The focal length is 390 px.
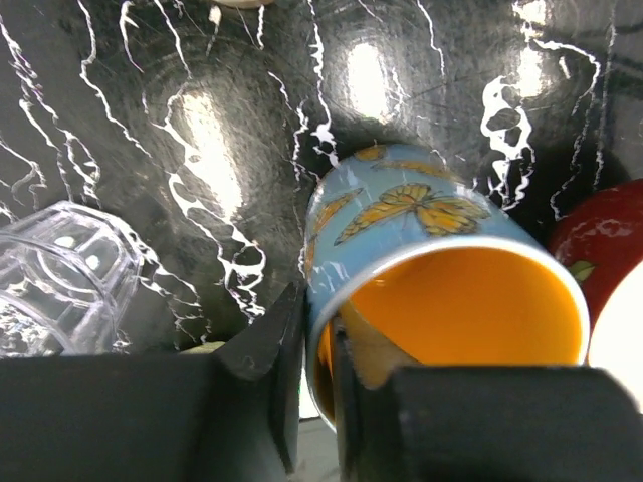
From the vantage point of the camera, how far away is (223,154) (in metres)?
0.199

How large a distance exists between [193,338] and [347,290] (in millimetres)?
175

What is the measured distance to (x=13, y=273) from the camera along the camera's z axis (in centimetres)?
20.2

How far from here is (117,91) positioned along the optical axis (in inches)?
7.19

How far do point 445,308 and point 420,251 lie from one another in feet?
0.282

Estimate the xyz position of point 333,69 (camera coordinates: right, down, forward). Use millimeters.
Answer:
(5, -83, 184)

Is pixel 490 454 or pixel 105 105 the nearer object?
pixel 490 454

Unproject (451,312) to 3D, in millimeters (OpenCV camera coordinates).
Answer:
(56, 30, 171)

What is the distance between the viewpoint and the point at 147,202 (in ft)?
0.679

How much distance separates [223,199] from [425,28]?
5.08 inches

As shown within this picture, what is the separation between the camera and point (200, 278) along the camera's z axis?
9.02 inches

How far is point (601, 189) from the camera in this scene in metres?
0.219

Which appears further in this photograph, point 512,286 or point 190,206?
point 190,206

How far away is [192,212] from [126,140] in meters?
0.048

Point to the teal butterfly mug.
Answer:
(432, 251)

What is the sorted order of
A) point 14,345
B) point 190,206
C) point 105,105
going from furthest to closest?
point 14,345 → point 190,206 → point 105,105

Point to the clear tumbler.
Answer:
[60,276]

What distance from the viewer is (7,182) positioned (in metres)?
0.198

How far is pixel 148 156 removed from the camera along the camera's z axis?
197mm
